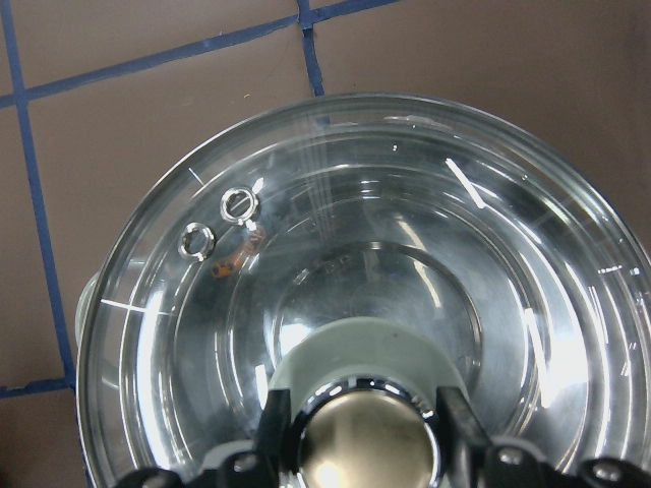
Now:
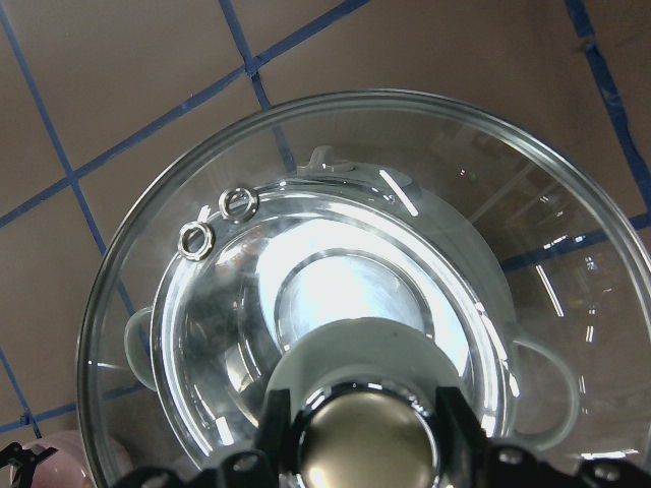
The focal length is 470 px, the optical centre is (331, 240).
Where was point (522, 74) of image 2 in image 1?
[610, 99]
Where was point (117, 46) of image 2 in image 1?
out of view
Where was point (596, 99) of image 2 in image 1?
out of view
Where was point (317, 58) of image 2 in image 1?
[389, 29]
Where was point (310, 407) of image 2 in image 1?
moved
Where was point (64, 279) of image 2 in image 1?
out of view
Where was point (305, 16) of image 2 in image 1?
out of view
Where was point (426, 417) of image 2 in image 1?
moved
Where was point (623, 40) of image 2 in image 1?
out of view
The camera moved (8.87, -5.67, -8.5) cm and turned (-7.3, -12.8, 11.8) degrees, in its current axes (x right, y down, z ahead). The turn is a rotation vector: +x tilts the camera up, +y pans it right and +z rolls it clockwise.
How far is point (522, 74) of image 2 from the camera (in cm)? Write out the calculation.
Match in image 1: (610, 99)
Lens distortion: small
Corrected for the turn = (610, 99) rotated by (7.3, 12.8, -11.8) degrees = (748, -84)
Parallax in x = 748 - 522 = 226 px
Pixels from centre = 748 - 331 = 417 px
Depth = (focal length · move right - pixels from centre · move ahead) / parallax = (470 · 8.87 - 417 · (-8.5)) / 226 = (4168.9 - (-3544.5)) / 226 = 7713.4 / 226 = 34.1 cm
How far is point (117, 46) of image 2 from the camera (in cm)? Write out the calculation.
Match in image 1: out of view, so can't triangulate
Estimated depth ≈ 45.5 cm
